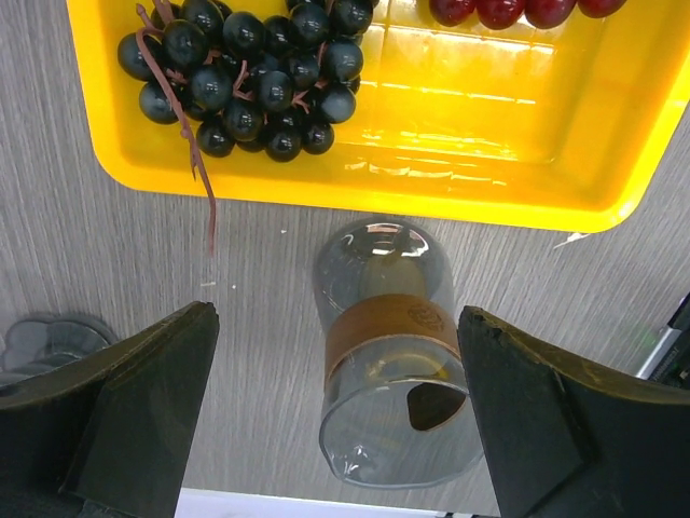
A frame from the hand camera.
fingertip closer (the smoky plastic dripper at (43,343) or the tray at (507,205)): The tray
